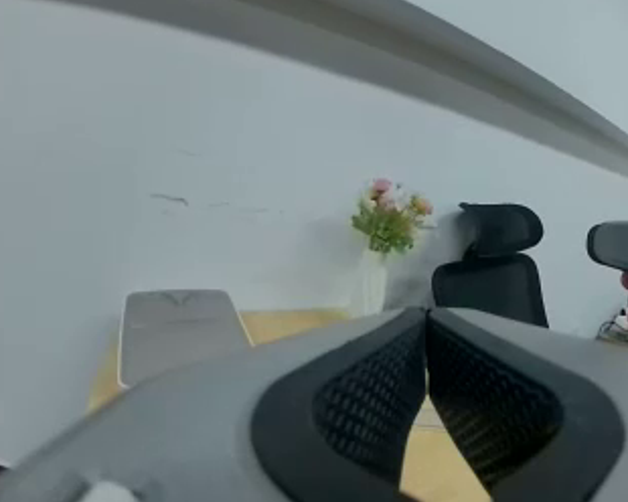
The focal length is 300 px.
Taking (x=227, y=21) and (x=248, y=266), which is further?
(x=248, y=266)

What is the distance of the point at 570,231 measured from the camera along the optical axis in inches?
42.25

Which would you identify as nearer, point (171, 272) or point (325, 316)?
point (171, 272)

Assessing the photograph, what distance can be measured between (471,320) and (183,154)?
2.243ft

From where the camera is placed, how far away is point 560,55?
0.61 metres

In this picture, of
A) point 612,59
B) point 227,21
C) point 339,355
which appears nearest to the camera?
point 339,355

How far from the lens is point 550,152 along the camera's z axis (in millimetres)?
904

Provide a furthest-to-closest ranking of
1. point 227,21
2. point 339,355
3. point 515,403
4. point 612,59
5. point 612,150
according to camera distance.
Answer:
point 612,150 → point 612,59 → point 227,21 → point 339,355 → point 515,403

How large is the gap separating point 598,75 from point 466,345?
1.34 metres

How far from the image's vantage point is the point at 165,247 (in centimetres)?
70.3

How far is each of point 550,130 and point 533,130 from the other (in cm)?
11.4

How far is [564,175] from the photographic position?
960mm

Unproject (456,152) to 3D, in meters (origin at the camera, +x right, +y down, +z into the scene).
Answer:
(0.413, -0.281, 0.799)

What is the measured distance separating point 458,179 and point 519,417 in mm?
887

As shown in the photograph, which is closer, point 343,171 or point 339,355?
point 339,355

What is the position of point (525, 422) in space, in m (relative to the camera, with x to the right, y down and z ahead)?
(0.049, 0.048, 0.066)

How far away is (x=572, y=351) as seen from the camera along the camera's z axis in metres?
0.07

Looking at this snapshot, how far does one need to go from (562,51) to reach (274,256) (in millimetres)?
1079

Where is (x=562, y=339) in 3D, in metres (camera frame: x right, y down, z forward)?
(0.068, 0.031, 0.072)

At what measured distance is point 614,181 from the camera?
43.50 inches

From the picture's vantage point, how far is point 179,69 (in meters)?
0.59

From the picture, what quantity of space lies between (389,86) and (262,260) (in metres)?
0.54

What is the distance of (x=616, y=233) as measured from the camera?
0.11 metres
